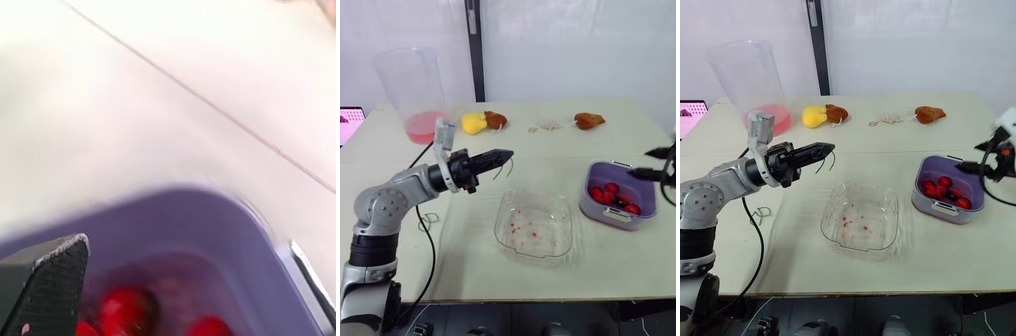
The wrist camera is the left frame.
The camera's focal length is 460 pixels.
### Estimate depth: pixel <163, 73>. I need it in inches. Just the number.
14.0

### between pixel <145, 315> and pixel <210, 74> which is further from camera
pixel <210, 74>

### Compare the depth of pixel <320, 188> and pixel <124, 59>; which is closer to the camera?
pixel <320, 188>

### Tell me how far into the scene pixel <216, 136> sits, measured from the camera. I need it in inches. Just the number.
12.6

### Estimate the distance between the camera and pixel <94, 52>. I need it in inches. Just the number.
14.3

### How far is it from pixel <210, 74> over to pixel <94, 52>, in inches? Just the number.
3.6

